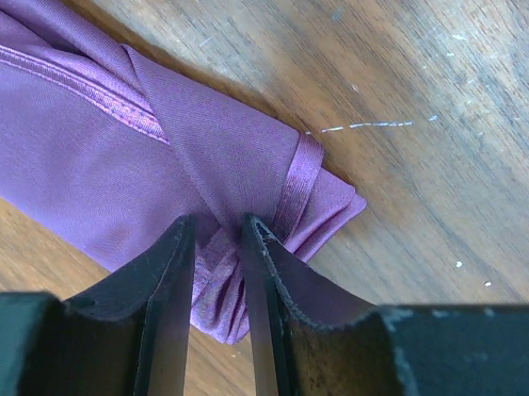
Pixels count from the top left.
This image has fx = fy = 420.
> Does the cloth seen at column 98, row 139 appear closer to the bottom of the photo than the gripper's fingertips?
No.
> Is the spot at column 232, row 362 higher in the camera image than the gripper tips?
No.
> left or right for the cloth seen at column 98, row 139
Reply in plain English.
In the photo, the cloth seen at column 98, row 139 is found to the left of the gripper.
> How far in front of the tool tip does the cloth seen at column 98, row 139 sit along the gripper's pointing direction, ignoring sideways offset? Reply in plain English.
The fingertips would draw even with the cloth seen at column 98, row 139 after a forward move of 21 mm.
